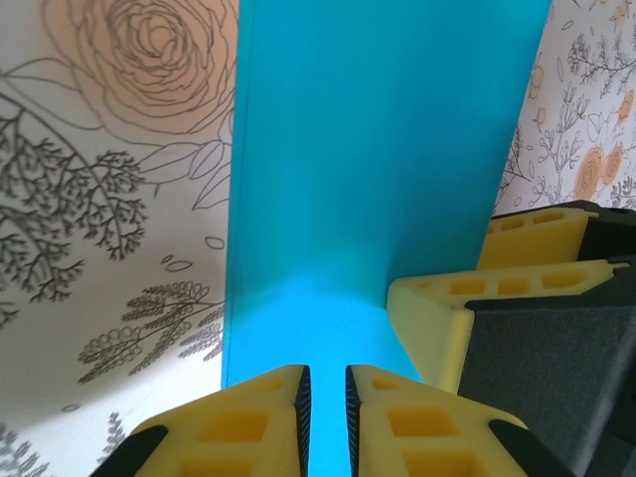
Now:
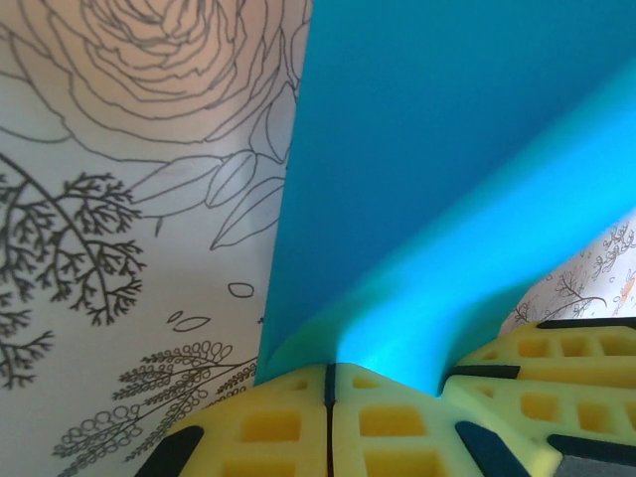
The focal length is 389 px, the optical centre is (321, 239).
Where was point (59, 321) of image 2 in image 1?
[88, 253]
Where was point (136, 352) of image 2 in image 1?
[139, 284]
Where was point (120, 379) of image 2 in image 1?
[127, 304]
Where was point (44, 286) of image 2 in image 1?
[80, 227]
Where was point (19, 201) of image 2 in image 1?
[69, 167]
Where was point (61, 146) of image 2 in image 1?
[96, 132]
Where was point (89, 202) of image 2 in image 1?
[112, 170]
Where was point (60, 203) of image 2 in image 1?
[93, 169]
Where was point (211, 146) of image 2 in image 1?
[192, 136]
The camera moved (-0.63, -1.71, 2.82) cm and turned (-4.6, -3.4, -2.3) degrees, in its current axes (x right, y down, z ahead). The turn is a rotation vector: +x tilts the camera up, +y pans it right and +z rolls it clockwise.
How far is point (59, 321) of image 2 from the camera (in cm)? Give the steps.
Same point in image 1: (88, 253)
Lens distortion: small
Without the rotation = (88, 253) rotated by (4.6, 3.4, 2.3) degrees = (118, 213)
Shift in y = 213 − 321 = -108 px
Pixels from centre = 213 − 239 = -26 px
Depth = (focal length × move down − pixels from centre × move ahead) / shift = (389 × (-1.71) − (-26) × 2.82) / (-108) = (-665.19 − (-73.32)) / (-108) = -591.87 / (-108) = 5.5 cm
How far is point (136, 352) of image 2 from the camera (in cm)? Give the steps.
Same point in image 1: (139, 284)
Lens distortion: small
Without the rotation = (139, 284) rotated by (4.6, 3.4, 2.3) degrees = (166, 245)
Shift in y = 245 − 352 = -107 px
Pixels from centre = 245 − 239 = 6 px
Depth = (focal length × move down − pixels from centre × move ahead) / shift = (389 × (-1.71) − 6 × 2.82) / (-107) = (-665.19 − 16.92) / (-107) = -682.11 / (-107) = 6.4 cm
